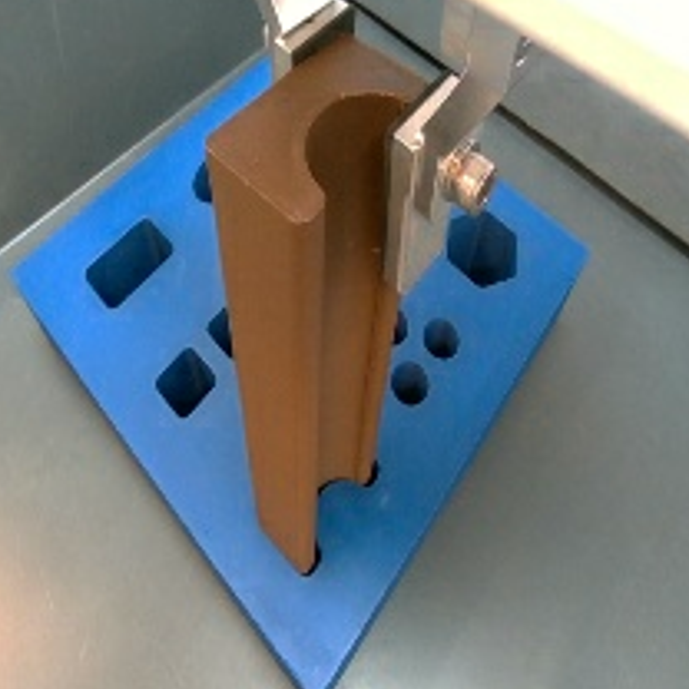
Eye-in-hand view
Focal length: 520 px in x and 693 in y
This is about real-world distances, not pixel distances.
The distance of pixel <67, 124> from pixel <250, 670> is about 29.2 cm.
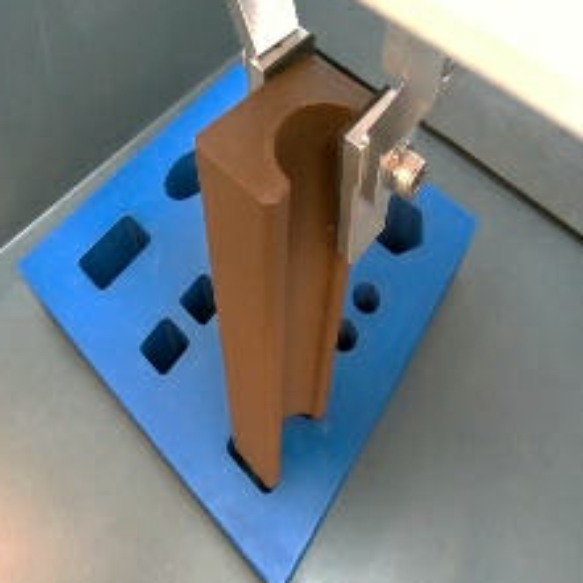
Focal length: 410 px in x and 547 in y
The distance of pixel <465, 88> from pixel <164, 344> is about 31.7 cm.
